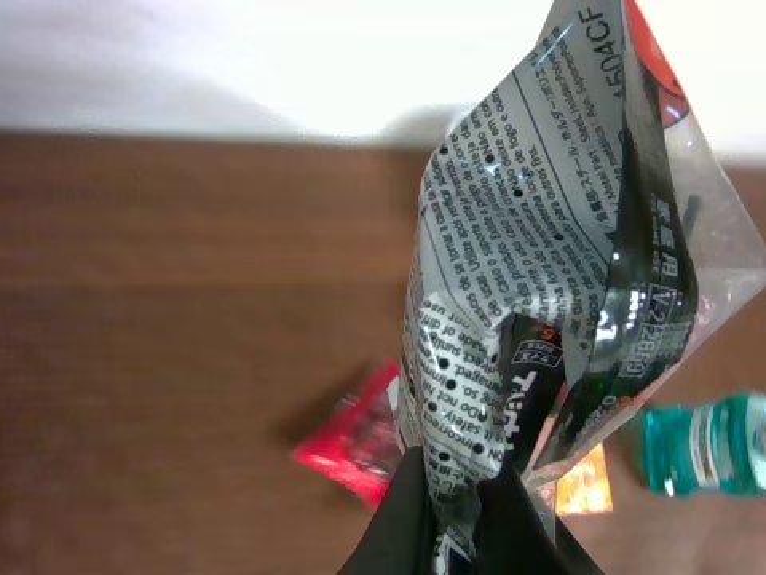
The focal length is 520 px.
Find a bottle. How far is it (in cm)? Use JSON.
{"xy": [720, 446], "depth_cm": 39.1}
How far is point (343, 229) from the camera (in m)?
0.503
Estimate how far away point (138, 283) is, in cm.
44.1
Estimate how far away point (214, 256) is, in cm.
46.5
